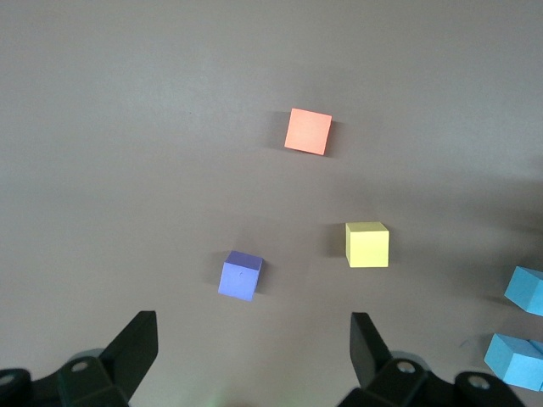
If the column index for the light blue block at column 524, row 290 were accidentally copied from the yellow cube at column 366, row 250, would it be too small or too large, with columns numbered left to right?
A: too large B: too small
B
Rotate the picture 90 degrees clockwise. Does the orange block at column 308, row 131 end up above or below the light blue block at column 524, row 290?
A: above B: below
A
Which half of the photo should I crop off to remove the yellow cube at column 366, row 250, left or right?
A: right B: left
A
